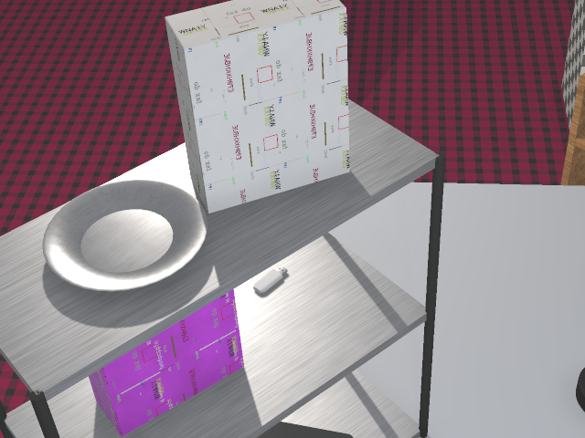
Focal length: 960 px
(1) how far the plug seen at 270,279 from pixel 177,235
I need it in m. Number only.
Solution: 0.31
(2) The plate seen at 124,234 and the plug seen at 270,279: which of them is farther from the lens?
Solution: plug
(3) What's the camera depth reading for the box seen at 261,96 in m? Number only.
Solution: 0.91
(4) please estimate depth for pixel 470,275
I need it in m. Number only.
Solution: 1.59
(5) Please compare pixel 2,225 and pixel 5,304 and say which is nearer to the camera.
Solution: pixel 5,304
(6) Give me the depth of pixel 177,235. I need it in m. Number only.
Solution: 0.95
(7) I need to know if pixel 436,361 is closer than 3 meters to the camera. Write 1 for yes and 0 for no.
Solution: 1
